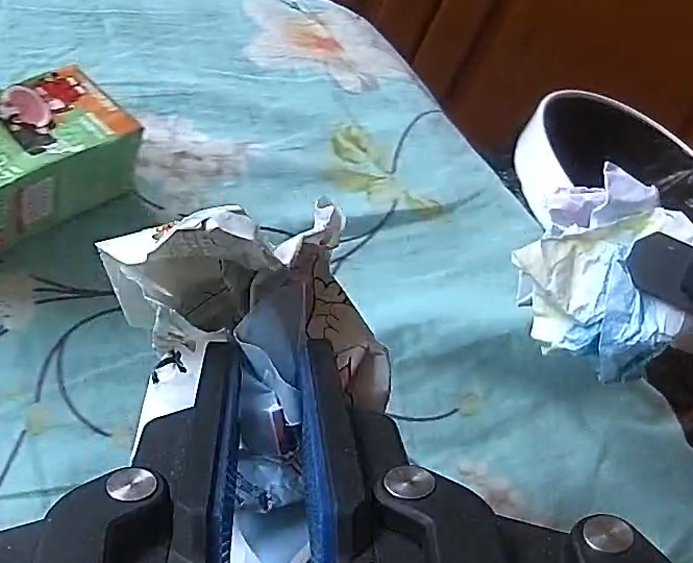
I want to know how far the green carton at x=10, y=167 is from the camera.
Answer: 182 millimetres.
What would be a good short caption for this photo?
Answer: Robot grippers hold crumpled paper during a tidy-up job.
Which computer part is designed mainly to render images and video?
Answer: The graphics card (GPU)
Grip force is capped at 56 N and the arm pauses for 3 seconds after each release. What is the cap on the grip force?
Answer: The grip force is capped at 56 N.
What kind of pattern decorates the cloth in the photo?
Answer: It has a floral pattern with large blossoms, leaves and thin curving stems.
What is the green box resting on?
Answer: It is resting on a surface covered with a light blue-green cloth.
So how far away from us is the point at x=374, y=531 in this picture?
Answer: 80 millimetres.
